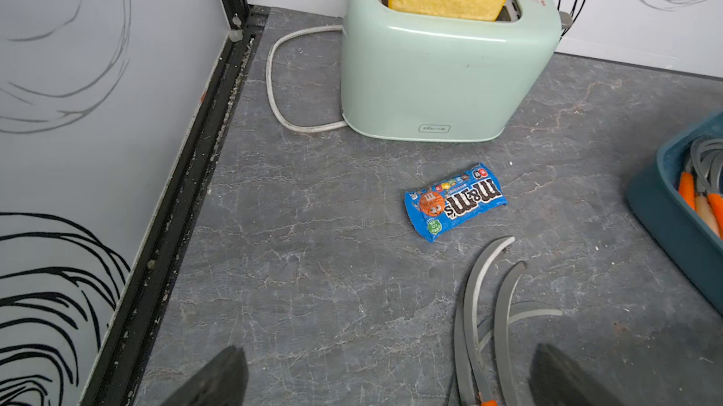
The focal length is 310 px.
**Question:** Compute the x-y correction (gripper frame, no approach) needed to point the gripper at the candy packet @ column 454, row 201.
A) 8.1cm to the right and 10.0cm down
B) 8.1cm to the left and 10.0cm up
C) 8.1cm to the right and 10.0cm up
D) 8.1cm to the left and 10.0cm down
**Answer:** A

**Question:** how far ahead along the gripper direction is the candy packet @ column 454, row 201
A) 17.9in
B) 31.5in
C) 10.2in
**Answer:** C

